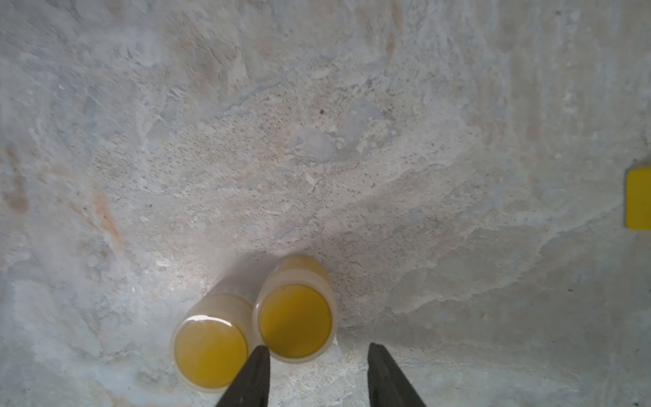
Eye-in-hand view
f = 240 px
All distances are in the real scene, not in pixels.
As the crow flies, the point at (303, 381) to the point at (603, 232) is 0.177 m.
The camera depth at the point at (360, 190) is 0.124 m.
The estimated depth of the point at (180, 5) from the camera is 0.114 m.
